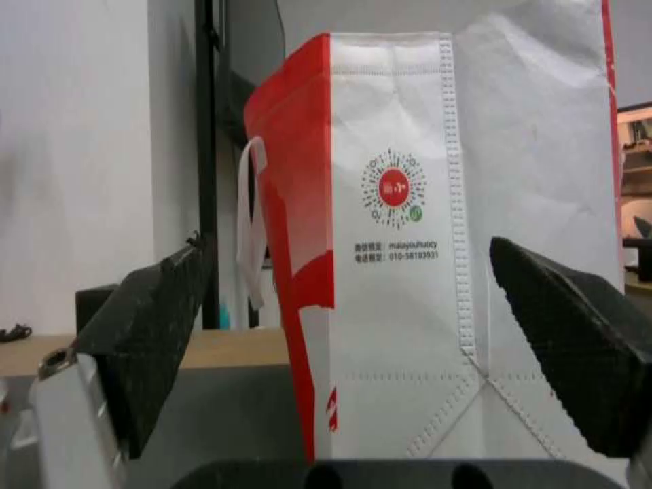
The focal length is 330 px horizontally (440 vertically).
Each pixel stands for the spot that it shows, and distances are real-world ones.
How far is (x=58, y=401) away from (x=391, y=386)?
19.5 cm

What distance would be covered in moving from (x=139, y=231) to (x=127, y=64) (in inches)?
12.61

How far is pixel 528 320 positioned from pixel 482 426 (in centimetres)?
13.8

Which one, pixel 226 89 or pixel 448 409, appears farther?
pixel 226 89

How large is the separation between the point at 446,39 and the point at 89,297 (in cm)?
78.2

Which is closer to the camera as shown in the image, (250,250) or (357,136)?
(357,136)

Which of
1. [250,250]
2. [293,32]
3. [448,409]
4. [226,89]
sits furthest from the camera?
[293,32]

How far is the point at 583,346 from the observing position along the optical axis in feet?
0.275

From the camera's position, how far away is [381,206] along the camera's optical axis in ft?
0.779

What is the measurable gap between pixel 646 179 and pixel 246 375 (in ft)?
4.439

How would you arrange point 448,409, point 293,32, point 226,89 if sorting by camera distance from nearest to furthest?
1. point 448,409
2. point 226,89
3. point 293,32

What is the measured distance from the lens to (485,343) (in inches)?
8.65

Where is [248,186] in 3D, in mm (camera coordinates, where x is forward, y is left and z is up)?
(322, 75, 43)

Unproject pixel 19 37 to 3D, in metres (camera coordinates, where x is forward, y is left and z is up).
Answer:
(0.834, 0.776, 0.394)

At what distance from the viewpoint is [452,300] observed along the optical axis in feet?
0.739

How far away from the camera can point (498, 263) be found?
0.398ft

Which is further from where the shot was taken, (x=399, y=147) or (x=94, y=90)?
(x=94, y=90)

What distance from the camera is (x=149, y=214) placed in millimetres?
836

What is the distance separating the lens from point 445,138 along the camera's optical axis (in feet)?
0.800

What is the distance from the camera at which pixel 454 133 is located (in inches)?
9.59

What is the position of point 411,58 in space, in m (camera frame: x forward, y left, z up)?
(0.257, -0.067, 0.109)

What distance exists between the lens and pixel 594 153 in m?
0.223

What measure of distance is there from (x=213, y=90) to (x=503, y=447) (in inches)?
38.82
